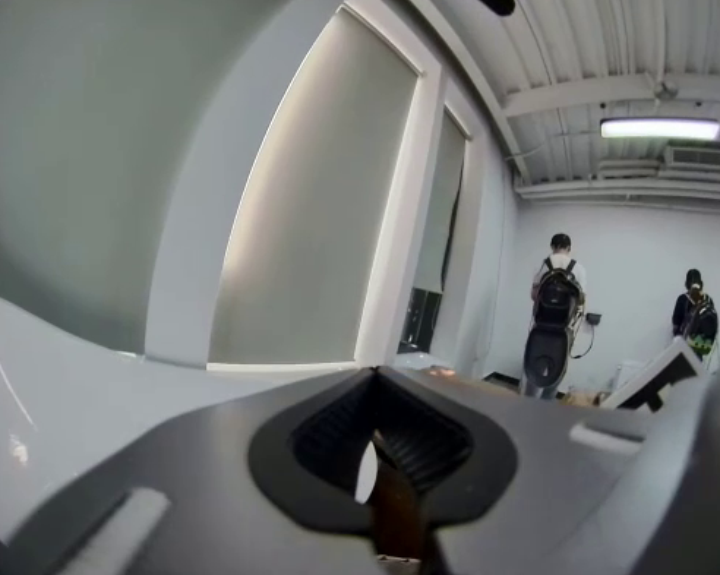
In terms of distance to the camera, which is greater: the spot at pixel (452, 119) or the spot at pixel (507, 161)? spot at pixel (507, 161)
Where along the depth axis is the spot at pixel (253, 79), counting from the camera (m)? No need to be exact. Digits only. 0.5
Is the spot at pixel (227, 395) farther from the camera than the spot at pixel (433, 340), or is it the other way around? spot at pixel (433, 340)
